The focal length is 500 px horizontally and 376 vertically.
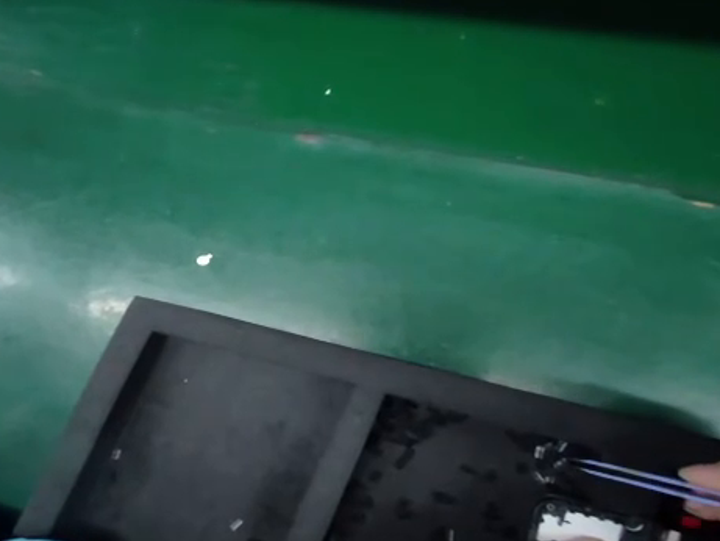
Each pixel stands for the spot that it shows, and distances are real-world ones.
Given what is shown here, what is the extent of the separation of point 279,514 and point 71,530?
0.11 m

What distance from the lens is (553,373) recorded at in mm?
251

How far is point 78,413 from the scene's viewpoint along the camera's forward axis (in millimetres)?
218

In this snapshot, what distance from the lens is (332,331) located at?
10.13 inches

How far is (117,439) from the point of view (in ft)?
0.77

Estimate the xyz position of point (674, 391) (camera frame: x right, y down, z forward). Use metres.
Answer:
(0.145, 0.076, 0.249)

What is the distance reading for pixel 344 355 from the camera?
23.0cm

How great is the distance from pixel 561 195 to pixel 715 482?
18.1cm

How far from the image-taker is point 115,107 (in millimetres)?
310

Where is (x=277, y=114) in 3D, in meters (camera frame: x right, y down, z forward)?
(-0.051, -0.121, 0.304)

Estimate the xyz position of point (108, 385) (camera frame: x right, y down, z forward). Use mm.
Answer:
(-123, 74, 221)

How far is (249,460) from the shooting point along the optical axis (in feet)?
0.75

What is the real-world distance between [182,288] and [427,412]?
0.15m

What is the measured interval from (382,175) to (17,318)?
23.8cm

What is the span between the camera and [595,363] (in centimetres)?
25.3

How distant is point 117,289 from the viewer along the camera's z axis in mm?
268
